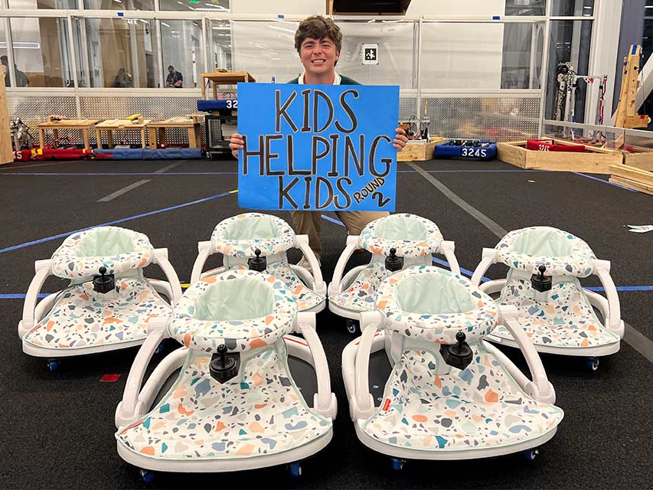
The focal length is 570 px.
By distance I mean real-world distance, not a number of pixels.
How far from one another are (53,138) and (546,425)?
9.62 metres

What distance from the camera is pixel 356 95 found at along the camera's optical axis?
9.41 feet

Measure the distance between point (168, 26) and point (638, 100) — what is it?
7.95 m

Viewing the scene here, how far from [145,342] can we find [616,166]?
6230 millimetres

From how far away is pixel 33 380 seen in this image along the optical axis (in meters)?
2.09

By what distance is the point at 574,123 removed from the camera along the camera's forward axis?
26.9 feet

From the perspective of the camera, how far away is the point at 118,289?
94.8 inches

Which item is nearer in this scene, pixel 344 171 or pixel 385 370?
pixel 385 370

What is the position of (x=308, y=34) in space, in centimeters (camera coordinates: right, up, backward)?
(-10, 112, -303)

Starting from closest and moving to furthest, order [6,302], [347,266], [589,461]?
[589,461]
[6,302]
[347,266]

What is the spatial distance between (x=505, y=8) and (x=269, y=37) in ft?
13.8

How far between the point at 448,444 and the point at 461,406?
18cm

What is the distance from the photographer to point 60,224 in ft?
14.7

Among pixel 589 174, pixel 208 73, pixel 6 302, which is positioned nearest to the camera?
pixel 6 302

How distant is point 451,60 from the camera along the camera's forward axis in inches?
387

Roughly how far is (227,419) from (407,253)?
3.87ft

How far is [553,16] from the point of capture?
997cm

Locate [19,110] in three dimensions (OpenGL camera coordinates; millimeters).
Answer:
(-5133, 2246, -9486)

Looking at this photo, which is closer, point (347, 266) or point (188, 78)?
point (347, 266)

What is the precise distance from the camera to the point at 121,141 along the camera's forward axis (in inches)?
369

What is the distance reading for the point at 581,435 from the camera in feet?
5.73

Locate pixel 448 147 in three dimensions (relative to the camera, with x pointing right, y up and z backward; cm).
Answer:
(180, 144, -840)
